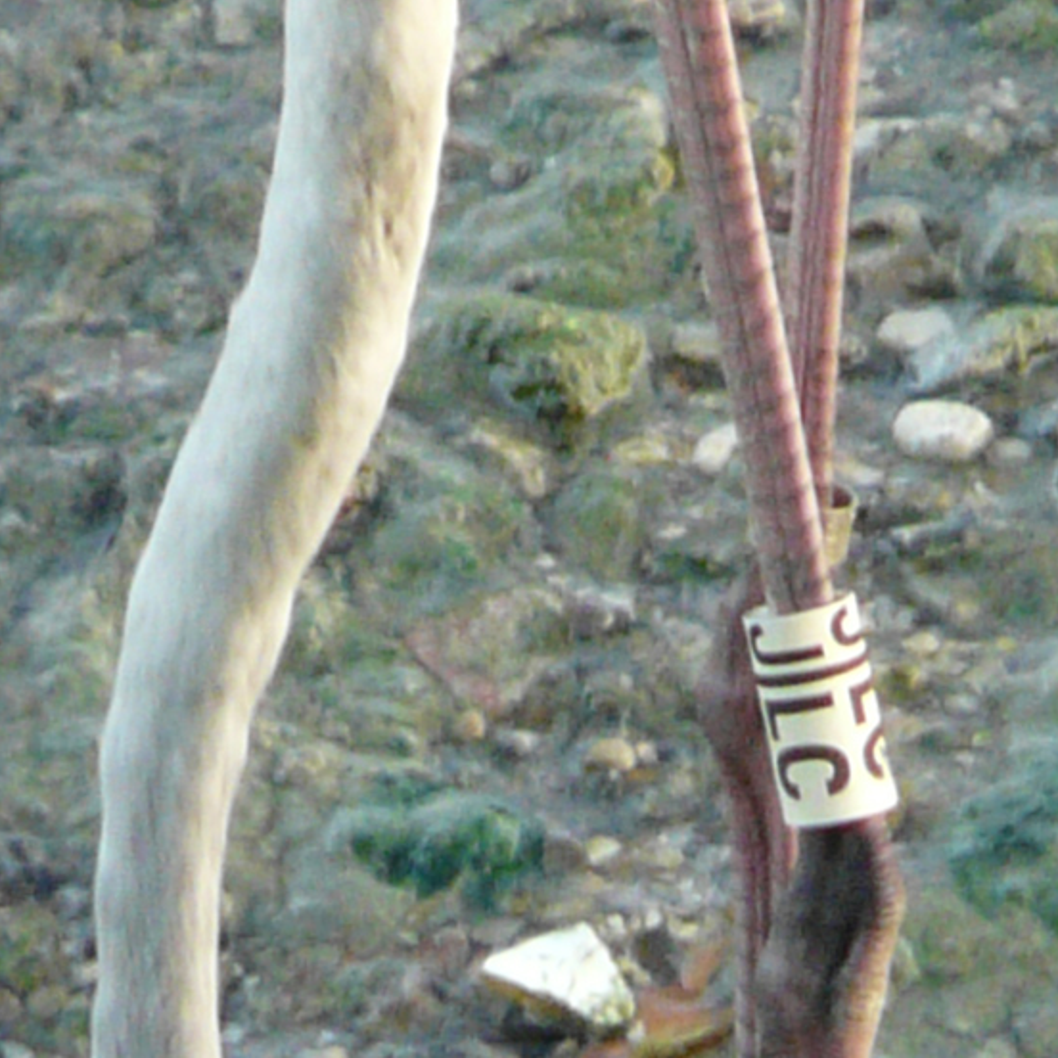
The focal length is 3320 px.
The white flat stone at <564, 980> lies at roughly 63.5 cm from the camera.
